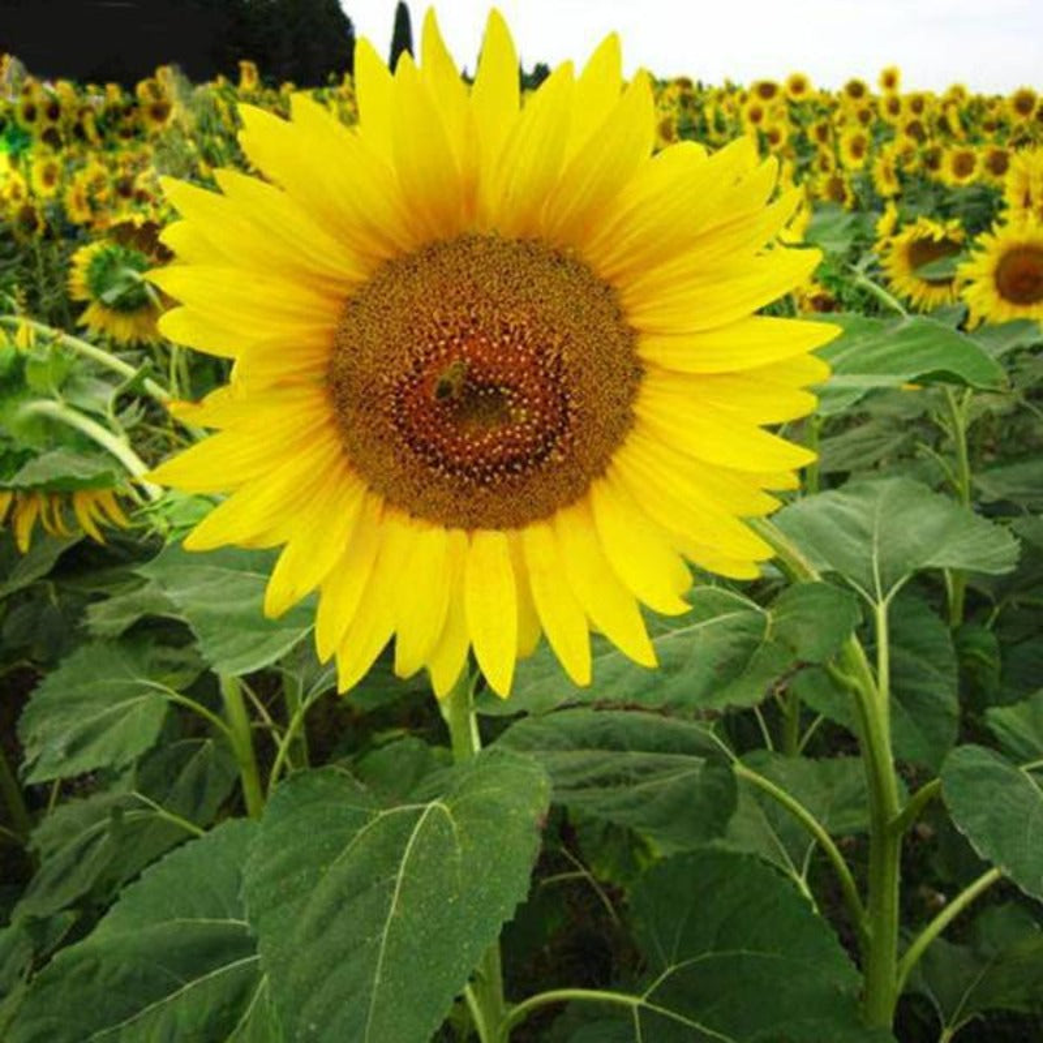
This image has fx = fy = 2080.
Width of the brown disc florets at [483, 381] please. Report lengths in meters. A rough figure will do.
0.11
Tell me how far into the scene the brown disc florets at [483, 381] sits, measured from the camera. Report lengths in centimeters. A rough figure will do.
79
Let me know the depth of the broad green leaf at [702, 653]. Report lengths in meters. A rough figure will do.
0.82
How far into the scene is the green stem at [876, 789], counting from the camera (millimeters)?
896
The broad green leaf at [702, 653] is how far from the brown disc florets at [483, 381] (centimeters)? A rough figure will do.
14
